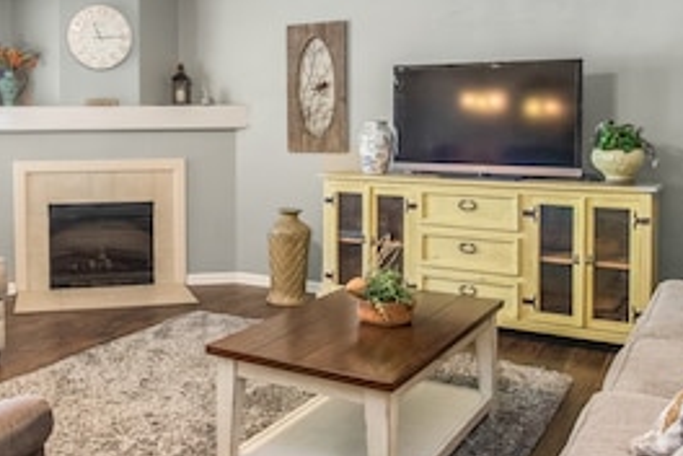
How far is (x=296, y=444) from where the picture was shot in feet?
8.74

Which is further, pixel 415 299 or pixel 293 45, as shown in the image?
pixel 293 45

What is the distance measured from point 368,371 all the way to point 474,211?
2303mm

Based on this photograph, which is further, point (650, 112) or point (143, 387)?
point (650, 112)

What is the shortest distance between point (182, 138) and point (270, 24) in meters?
1.02

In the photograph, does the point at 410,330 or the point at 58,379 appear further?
the point at 58,379

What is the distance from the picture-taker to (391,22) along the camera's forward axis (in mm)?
4993

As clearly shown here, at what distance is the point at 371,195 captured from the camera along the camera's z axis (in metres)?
4.70

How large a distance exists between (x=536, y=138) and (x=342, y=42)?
1450 mm

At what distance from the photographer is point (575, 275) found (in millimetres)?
4280

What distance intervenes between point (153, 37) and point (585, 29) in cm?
281

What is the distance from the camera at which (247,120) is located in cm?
550

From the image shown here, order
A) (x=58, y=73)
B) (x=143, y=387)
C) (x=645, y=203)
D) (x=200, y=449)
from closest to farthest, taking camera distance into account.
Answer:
(x=200, y=449) < (x=143, y=387) < (x=645, y=203) < (x=58, y=73)

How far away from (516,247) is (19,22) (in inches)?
150

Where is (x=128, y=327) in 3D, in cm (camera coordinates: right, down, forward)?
(-122, 56, 427)

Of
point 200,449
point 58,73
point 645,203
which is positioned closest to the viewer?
point 200,449

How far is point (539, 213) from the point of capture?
4328 millimetres

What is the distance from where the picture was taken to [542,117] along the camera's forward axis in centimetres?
441

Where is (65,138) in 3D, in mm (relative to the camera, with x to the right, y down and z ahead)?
(-1897, -611, 5037)

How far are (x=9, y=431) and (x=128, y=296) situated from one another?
3.65 metres

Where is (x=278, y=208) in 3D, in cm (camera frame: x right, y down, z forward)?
(-48, -15, 551)

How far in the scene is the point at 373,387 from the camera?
2231 millimetres

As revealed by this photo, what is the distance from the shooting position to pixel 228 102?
559 cm
